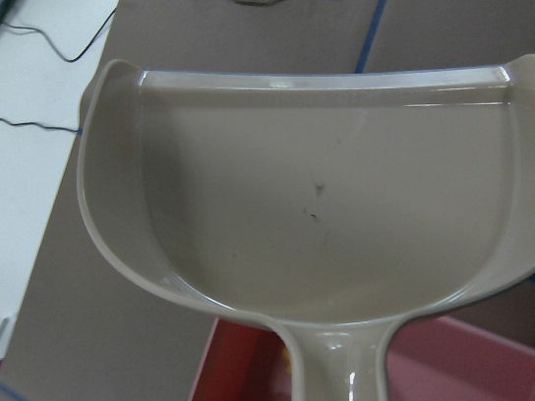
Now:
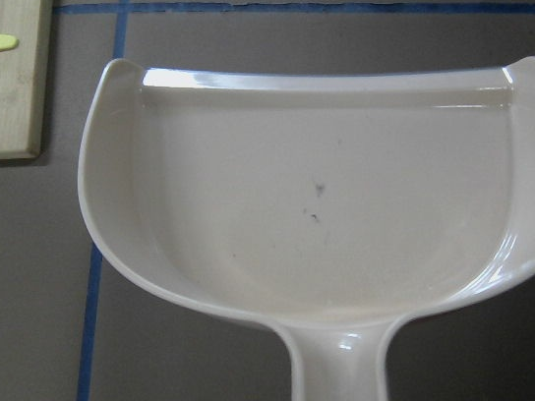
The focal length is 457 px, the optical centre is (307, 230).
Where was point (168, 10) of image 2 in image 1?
out of view
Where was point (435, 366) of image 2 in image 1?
out of view
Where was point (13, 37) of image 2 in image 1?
out of view
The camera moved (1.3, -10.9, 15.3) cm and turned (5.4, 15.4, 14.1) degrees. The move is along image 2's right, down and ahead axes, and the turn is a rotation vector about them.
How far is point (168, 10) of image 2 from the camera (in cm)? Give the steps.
Match in image 1: out of view, so can't triangulate
Depth by eye ≈ 41.8 cm
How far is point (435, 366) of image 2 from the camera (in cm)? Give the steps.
Match in image 1: out of view, so can't triangulate
Depth by eye ≈ 36.0 cm
